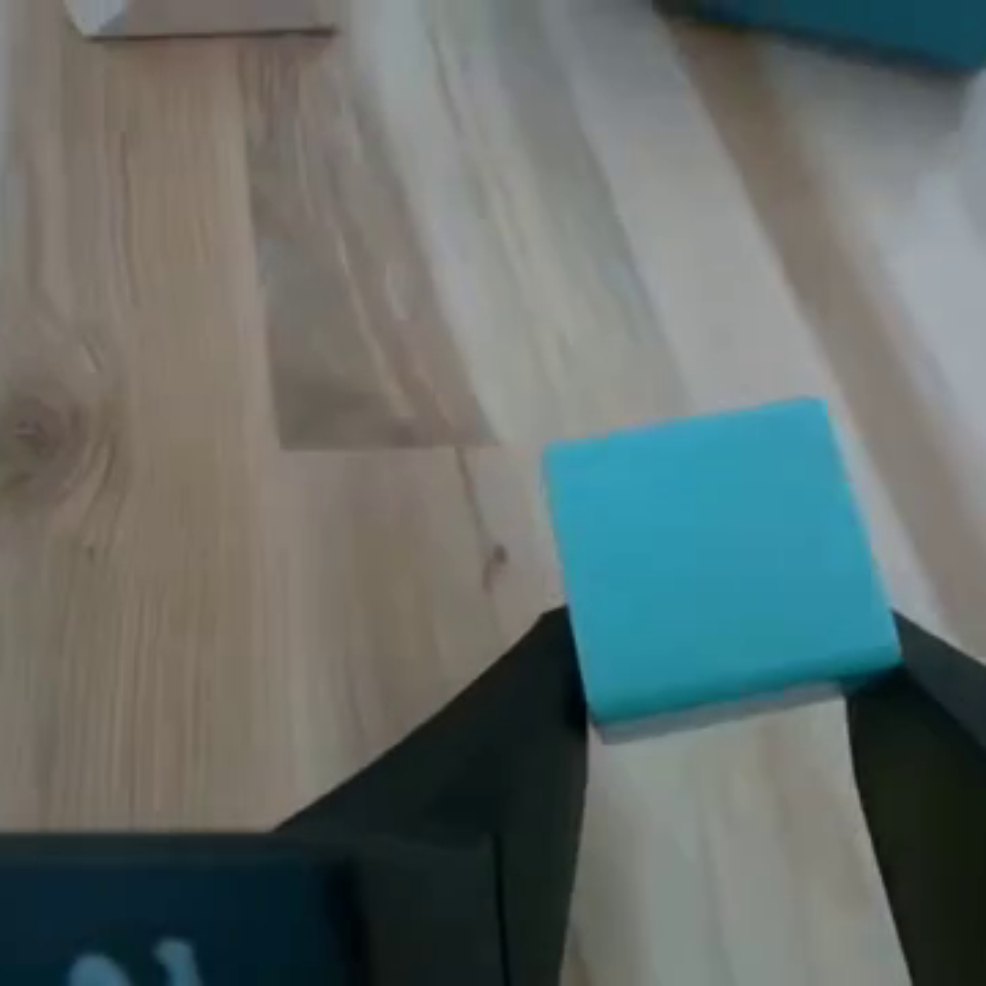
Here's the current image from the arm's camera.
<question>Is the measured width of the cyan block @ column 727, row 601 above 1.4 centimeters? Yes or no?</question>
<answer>yes</answer>
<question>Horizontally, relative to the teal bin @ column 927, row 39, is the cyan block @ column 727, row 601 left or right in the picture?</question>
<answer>left</answer>
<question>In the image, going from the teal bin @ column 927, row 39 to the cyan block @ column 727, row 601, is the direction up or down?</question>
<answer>down</answer>
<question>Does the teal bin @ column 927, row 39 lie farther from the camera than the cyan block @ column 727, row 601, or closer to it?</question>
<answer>farther</answer>
